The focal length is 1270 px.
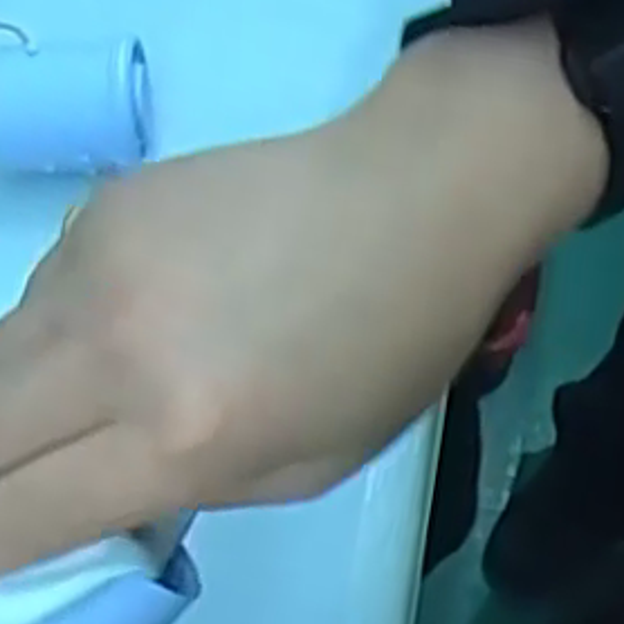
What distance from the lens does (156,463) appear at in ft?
0.704

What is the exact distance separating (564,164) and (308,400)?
67 mm

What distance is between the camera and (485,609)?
120.7cm

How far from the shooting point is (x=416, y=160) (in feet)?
0.776

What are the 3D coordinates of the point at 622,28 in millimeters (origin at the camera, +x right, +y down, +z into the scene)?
(59, -54, 236)

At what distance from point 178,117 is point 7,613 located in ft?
1.154

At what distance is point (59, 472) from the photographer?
0.745 ft

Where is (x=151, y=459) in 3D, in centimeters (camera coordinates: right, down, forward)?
(-2.7, 2.4, 21.5)

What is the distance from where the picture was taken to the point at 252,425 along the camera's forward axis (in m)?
0.219

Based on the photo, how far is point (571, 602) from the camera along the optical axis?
1.229m

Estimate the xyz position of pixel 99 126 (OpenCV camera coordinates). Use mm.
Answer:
(-82, -72, 496)

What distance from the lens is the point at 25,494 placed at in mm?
229

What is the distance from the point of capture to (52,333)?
0.232m

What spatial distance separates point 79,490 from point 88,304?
3.2 cm

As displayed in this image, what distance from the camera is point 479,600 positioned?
3.951ft
